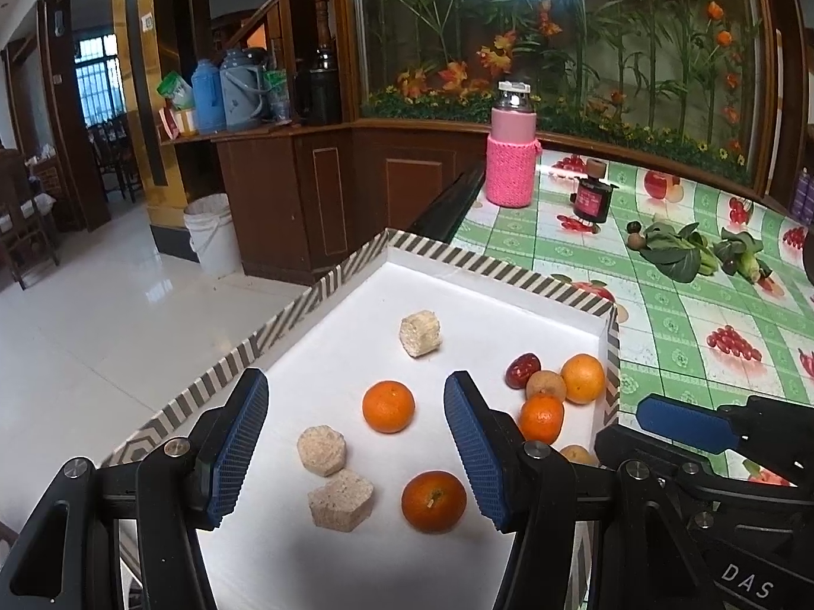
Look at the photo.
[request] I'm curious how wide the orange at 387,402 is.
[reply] 3.0cm.
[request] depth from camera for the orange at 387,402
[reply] 20.0cm.
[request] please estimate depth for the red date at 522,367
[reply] 22.5cm.
